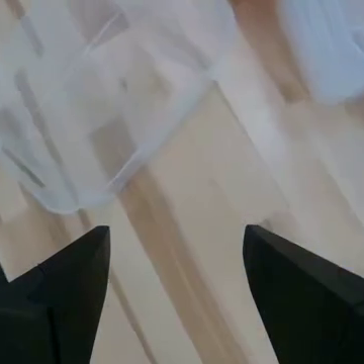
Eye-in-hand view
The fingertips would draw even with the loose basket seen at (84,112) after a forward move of 9.4 inches.
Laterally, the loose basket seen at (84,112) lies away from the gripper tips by 2.9 inches left.
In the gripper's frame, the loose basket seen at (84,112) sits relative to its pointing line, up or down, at 0.3 inches up.
